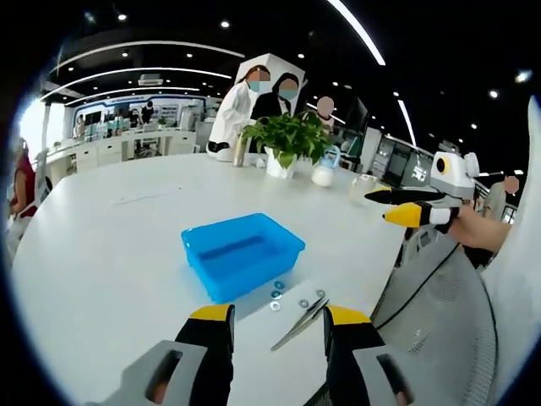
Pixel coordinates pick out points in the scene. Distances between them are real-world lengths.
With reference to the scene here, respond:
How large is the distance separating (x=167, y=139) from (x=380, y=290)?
9.733 feet

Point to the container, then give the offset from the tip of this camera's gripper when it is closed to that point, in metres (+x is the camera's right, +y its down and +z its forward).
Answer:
(242, 253), offset (-0.076, 0.002, 0.199)

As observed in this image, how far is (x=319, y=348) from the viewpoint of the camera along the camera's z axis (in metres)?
0.18

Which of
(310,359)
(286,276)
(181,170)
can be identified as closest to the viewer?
(310,359)

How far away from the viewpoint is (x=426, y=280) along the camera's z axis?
23.3 cm

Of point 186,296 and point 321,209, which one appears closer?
point 186,296

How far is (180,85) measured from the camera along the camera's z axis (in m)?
3.21

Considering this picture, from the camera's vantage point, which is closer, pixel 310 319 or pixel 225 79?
pixel 310 319

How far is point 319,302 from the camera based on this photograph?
25.5 centimetres

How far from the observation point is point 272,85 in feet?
7.78

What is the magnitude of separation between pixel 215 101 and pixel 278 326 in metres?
5.29

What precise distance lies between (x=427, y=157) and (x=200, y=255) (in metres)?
6.28

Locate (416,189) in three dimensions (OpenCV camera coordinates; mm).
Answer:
(218, -49, 228)

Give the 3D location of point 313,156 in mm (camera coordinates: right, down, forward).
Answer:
(136, -280, 741)

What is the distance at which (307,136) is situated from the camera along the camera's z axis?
66.3 centimetres

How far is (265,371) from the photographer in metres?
0.14

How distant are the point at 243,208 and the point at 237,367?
0.39m

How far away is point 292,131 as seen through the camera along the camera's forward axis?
63.8 centimetres
